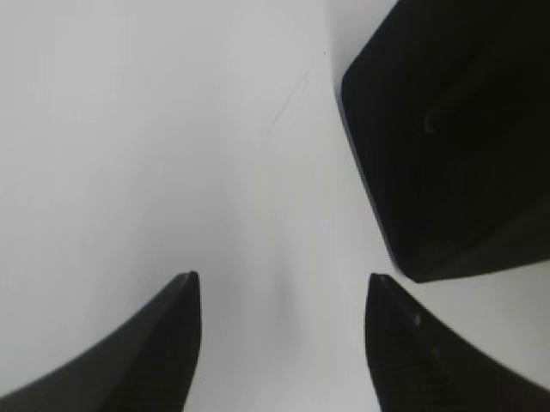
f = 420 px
How much further along its pointing direction must the tool tip go to reach the level of the bag at (456, 146)?
A) 4 in
B) 2 in
A
how far is the bag at (456, 146) off the gripper centerline, left or right?
A) 3 in to the left
B) 3 in to the right
B
In image space from the wrist cam, does the gripper go up or down toward the bag at (456, 146)?
A) up
B) down
A
